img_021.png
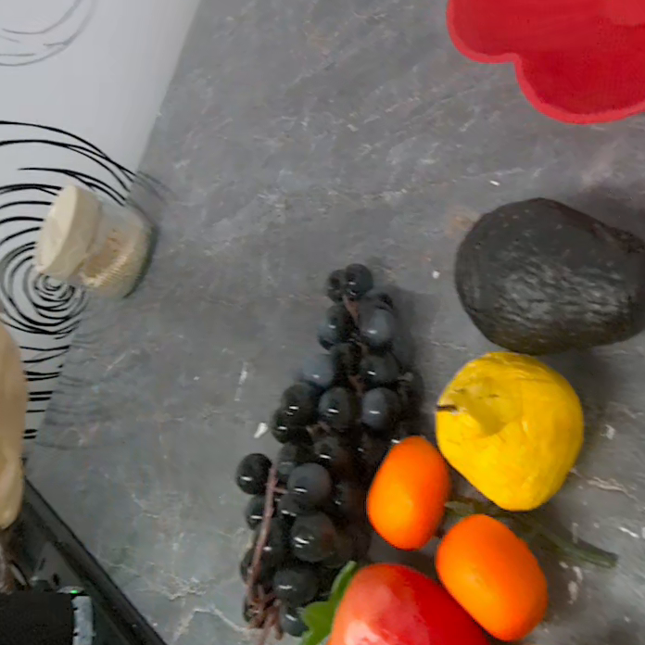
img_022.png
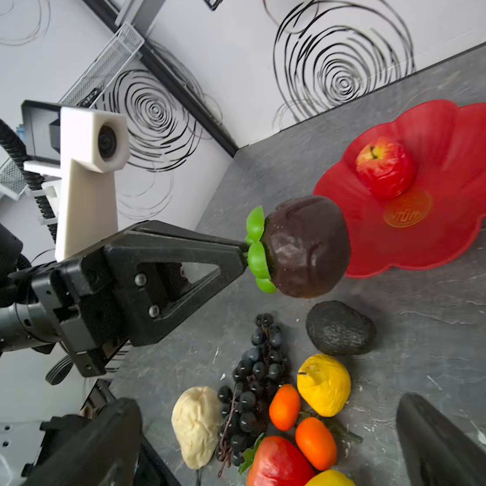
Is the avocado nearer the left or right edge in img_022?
right
